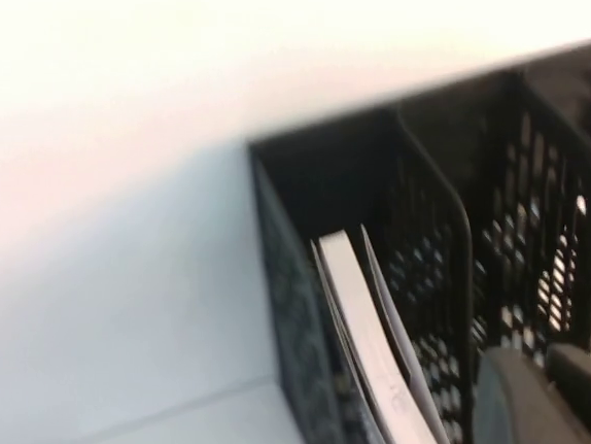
Query: Distance of pixel (82, 95) from the lens? No need to be exact. Use a full sentence.
Result: Pixel (82, 95) has a depth from the camera of 34 cm.
Query: From pixel (233, 14), how far is pixel (512, 378)? No need to be exact. Use a full sentence.
Result: The actual distance between pixel (233, 14) and pixel (512, 378) is close to 29 cm.
Query: What distance separates pixel (383, 63) from the camera? No need to be exact. Use a full sentence.
Result: The distance from the camera to pixel (383, 63) is 41 cm.
Query: Who's closer to the camera, pixel (57, 321) or pixel (0, 214)? Use a full sentence.
Result: Looking at pixel (57, 321) and pixel (0, 214), the camera sits closer to pixel (0, 214).
Query: What depth would a depth sensor at the camera report for pixel (127, 150)? No need to be exact. Use a full sentence.
Result: Seen from the camera, pixel (127, 150) lies at a depth of 38 cm.
Query: Length of the straight line joining pixel (82, 95) and pixel (127, 150)? No need to be exact. Use a full sentence.
Result: Pixel (127, 150) lies at a distance from pixel (82, 95) of about 5 cm.
